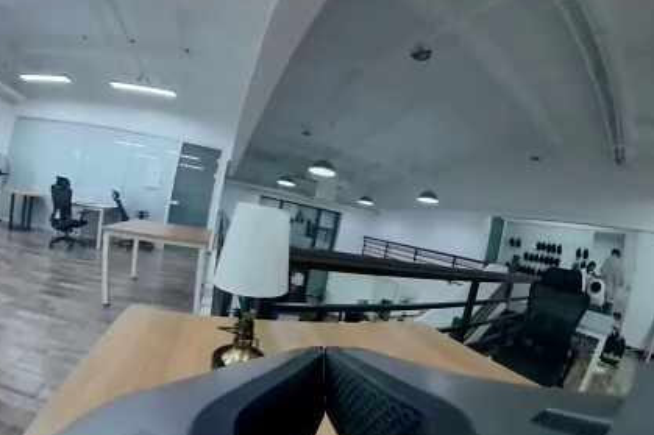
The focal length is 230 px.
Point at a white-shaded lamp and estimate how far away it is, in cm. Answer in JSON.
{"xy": [253, 268], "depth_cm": 42.1}
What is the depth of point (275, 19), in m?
0.972
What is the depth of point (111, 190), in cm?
373.2
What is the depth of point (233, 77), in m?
3.852
